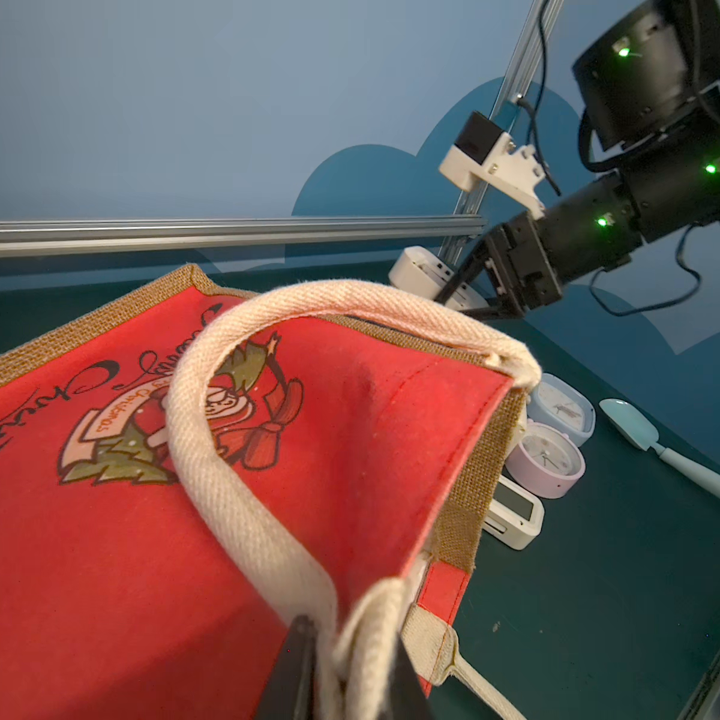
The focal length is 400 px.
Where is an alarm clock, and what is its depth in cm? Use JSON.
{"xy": [513, 518], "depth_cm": 38.6}
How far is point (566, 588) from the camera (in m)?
0.381
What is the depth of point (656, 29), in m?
0.229
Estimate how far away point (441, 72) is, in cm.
62.2
